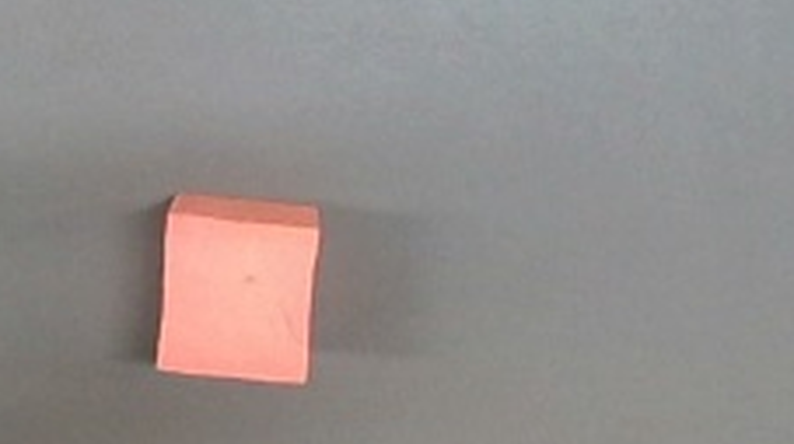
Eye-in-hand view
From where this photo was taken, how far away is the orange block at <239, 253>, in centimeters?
52.0 cm.
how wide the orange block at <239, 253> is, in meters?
0.055 m.
